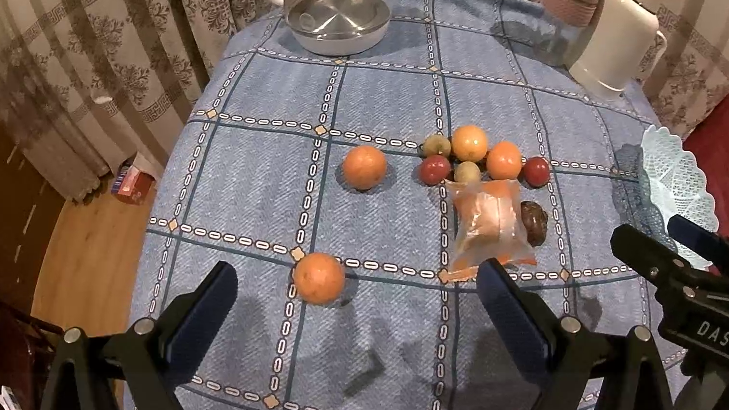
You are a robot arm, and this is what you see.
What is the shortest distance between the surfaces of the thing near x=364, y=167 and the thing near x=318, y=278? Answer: Roughly 6.9 cm
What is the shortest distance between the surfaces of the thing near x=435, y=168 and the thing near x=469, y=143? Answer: Roughly 1.3 cm
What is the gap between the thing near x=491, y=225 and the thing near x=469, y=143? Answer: Roughly 3.4 cm
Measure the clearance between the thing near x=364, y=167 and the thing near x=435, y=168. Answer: Roughly 3.5 cm
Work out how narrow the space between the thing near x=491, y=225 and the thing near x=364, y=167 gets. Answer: Roughly 5.5 cm
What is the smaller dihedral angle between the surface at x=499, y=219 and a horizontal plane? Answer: Roughly 19 deg
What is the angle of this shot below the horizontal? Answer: Roughly 65 deg
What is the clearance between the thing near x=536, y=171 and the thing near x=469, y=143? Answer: Roughly 4.7 cm
